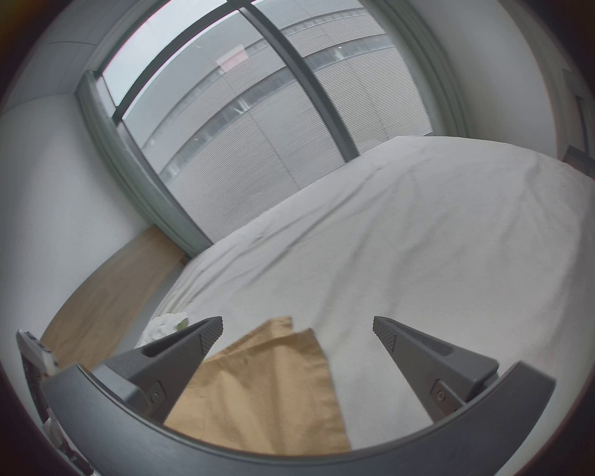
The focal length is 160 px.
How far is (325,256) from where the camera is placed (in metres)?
0.363

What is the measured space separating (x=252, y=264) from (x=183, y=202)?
113.1 centimetres

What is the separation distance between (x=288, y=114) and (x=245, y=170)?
50.0cm

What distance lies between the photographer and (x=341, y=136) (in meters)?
0.922

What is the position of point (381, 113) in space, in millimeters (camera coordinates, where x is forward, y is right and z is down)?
(843, 580, -855)

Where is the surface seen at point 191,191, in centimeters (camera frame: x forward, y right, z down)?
(116.0, -87.7, -39.0)

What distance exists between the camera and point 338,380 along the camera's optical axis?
0.152 metres

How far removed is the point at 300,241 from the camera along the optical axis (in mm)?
479

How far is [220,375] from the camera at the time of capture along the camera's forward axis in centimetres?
23.1

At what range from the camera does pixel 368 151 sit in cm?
91.9

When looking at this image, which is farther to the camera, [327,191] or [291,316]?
[327,191]

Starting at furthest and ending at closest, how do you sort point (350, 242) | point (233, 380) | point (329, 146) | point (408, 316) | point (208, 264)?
point (329, 146) → point (208, 264) → point (350, 242) → point (233, 380) → point (408, 316)

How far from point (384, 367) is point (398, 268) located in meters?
0.148

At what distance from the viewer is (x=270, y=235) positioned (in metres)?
0.667

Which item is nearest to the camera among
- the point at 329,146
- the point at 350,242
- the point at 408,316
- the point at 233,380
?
the point at 408,316

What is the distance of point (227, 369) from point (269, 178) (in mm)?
1136

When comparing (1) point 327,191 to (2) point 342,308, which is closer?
(2) point 342,308

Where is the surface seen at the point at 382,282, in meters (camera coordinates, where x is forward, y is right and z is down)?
(0.229, 0.135, 0.068)

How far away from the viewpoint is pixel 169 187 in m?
1.128

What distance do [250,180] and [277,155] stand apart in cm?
27.2

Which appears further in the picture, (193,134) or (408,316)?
(193,134)

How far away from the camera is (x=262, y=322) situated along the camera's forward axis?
30.7 centimetres

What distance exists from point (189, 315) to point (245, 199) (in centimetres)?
91.5
